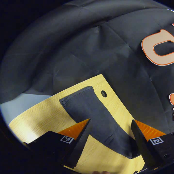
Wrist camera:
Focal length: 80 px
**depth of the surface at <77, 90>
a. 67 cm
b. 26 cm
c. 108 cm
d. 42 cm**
d. 42 cm

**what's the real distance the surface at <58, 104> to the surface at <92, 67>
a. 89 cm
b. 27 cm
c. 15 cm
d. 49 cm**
d. 49 cm

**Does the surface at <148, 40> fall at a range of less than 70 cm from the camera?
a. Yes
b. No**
a. Yes

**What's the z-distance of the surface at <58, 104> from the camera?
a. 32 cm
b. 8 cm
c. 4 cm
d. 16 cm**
a. 32 cm

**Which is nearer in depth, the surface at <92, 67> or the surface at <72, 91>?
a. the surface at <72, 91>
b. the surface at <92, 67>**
a. the surface at <72, 91>

